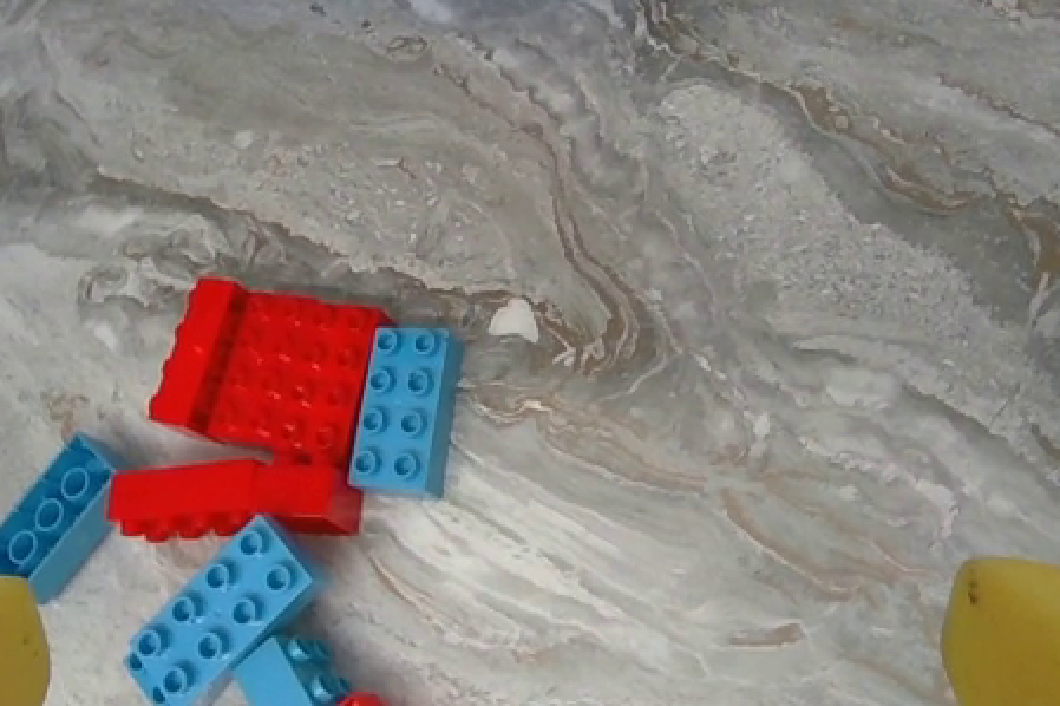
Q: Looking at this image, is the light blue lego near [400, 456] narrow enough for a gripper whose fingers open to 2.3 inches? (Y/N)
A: Y
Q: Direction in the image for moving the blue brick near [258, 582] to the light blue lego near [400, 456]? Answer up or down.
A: up
